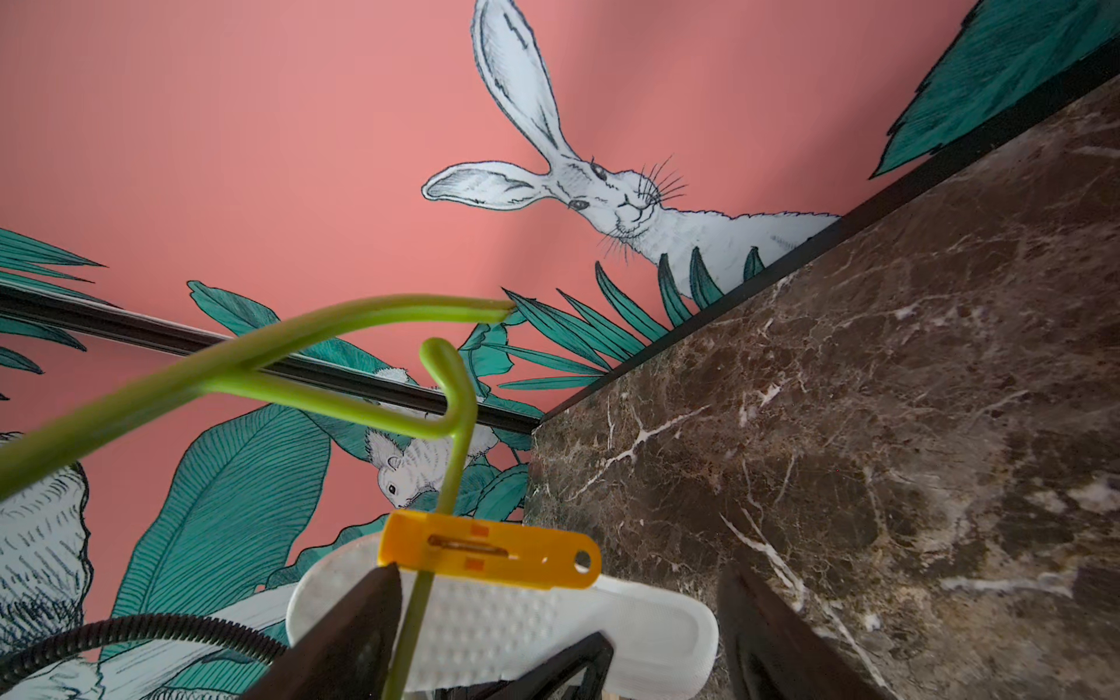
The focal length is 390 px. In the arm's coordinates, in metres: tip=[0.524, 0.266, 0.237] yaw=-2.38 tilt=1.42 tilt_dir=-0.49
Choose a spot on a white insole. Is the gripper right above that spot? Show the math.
White insole: at (503, 631)
Going straight down, the gripper lands at: (1023, 662)
Gap right in the image ≈ -0.119 m
Gap up in the image ≈ 0.013 m
Image right, in the arm's axes = (cos(yaw), sin(yaw)) = (cos(-2.38), sin(-2.38)) = (-0.724, -0.690)
Image up, in the arm's axes = (-sin(yaw), cos(yaw)) = (0.690, -0.724)
Move = gap right × image right + gap up × image up = -0.119 × (-0.724, -0.690) + 0.013 × (0.690, -0.724) = (0.095, 0.073) m
Goal = tip + move = (0.524, 0.266) + (0.095, 0.073) = (0.619, 0.339) m
Distance to move = √(0.095² + 0.073²) = 0.120 m
Lined up (within 0.02 m)? 0.120 ≥ 0.02, so no
